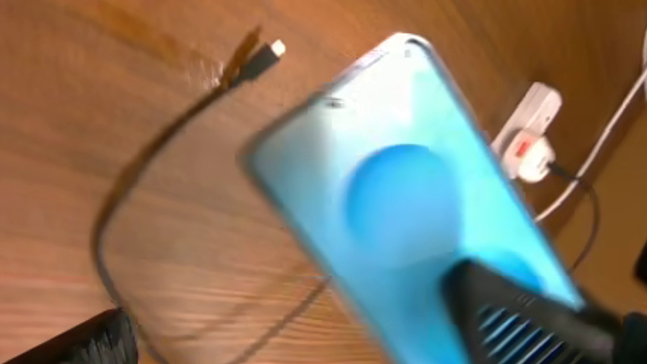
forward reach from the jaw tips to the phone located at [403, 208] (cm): 7.1
